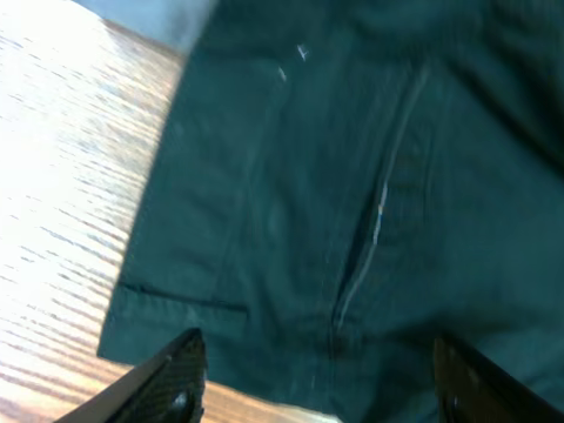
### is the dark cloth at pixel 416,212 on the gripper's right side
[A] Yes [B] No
[A] Yes

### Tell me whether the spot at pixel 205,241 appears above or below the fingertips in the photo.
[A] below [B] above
[B] above

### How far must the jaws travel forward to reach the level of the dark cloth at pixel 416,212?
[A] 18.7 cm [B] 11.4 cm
[B] 11.4 cm

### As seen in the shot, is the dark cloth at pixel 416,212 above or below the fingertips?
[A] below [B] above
[B] above

